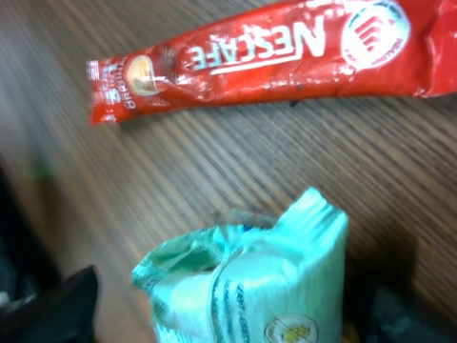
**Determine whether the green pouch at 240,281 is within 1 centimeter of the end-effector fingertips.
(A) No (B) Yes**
A

